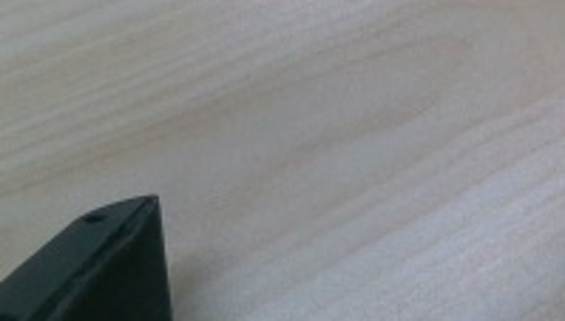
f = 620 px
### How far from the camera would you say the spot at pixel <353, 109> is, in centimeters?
12.6 centimeters

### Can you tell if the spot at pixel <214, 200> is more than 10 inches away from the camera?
no

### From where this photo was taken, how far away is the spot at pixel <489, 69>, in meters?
0.128 meters

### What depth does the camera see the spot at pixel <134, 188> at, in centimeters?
12.2 centimeters

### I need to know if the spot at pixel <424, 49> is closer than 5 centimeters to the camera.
no

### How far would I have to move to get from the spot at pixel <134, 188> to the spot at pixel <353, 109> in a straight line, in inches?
1.8 inches

